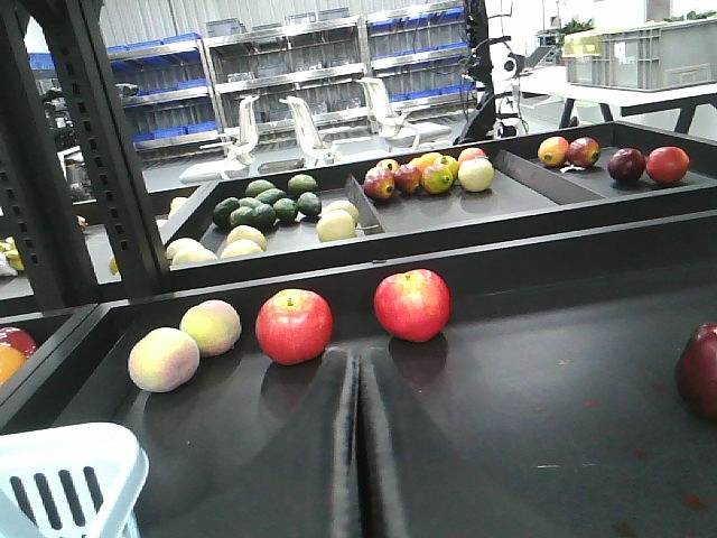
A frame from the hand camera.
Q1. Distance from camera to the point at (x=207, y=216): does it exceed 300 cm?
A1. no

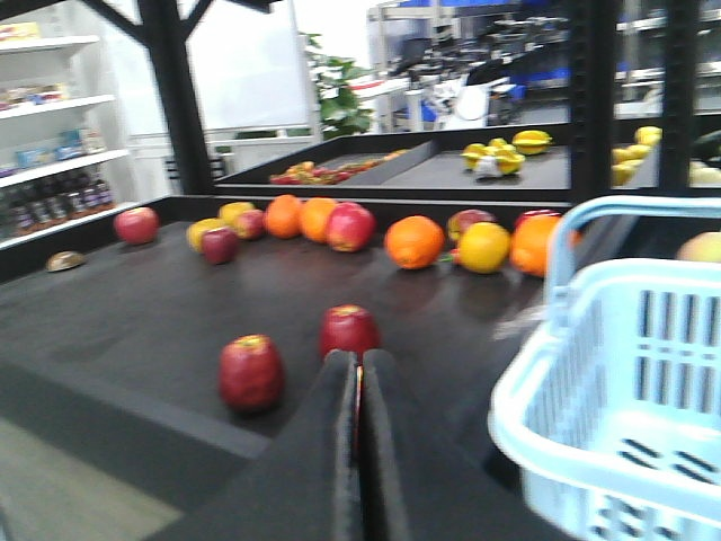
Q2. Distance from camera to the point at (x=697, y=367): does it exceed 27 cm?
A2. yes

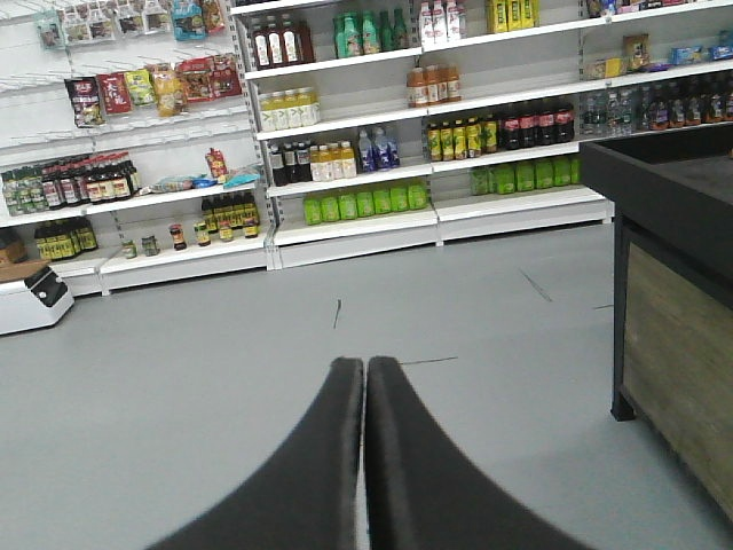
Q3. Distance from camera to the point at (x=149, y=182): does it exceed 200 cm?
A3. yes

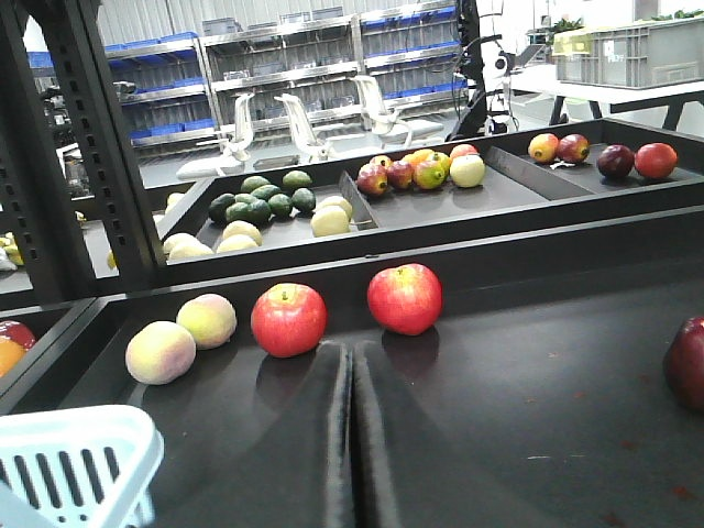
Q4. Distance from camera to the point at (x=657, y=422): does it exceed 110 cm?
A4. no

